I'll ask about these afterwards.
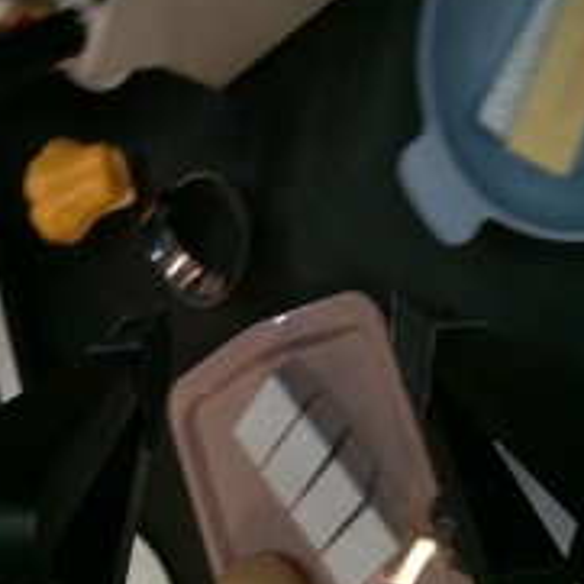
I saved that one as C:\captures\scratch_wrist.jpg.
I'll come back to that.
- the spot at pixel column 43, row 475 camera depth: 7 centimetres
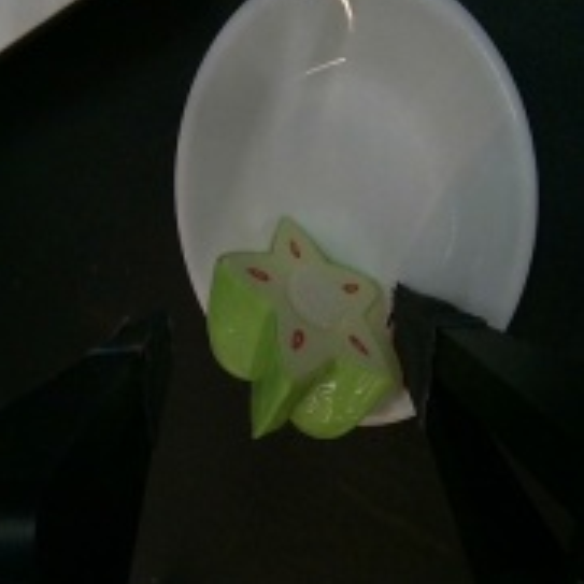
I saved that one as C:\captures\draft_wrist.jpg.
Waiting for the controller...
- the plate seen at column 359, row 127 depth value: 15 centimetres
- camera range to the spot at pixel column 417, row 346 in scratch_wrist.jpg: 13 centimetres
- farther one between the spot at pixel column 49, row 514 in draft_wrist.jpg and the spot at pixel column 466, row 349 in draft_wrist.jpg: The spot at pixel column 466, row 349 in draft_wrist.jpg
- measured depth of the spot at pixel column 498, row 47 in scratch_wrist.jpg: 25 centimetres
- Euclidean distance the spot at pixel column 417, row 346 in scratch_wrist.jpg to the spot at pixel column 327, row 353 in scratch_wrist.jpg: 17 centimetres
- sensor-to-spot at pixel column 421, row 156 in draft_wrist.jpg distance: 14 centimetres
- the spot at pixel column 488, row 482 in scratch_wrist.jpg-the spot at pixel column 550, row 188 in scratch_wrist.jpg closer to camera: The spot at pixel column 488, row 482 in scratch_wrist.jpg
